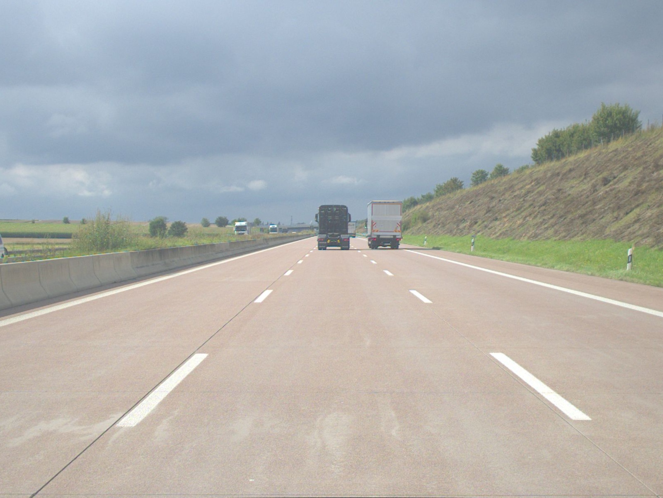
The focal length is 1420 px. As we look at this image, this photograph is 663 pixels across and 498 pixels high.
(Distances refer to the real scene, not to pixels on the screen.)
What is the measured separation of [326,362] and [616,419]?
16.8 ft

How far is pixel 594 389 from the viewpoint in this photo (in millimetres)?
13481

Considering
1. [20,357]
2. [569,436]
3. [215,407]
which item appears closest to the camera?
[569,436]

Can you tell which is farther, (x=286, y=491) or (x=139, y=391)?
(x=139, y=391)

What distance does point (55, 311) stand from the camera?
2512 centimetres

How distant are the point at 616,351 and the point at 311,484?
392 inches

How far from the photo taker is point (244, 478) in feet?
28.0

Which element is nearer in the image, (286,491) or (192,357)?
(286,491)

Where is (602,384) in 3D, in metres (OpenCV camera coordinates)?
(2.67, 1.32, 14.00)

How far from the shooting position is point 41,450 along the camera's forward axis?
9.72 m

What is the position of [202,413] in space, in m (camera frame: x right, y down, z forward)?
(-1.06, 1.34, 11.64)

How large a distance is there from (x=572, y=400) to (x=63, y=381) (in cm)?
500

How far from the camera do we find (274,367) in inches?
608

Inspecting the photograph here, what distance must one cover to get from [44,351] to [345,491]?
9590 mm

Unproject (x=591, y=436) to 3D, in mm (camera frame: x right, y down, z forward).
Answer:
(1907, 1369, 10417)

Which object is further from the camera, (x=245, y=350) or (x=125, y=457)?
(x=245, y=350)

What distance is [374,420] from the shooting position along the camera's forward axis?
11.2 meters

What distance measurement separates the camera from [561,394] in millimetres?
13113

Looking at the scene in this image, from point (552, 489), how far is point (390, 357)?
816 cm

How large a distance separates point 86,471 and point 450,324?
45.2 feet

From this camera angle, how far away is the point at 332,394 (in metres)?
12.9

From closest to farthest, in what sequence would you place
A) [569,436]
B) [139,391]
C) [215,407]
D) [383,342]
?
1. [569,436]
2. [215,407]
3. [139,391]
4. [383,342]

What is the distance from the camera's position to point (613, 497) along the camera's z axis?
8.10 meters
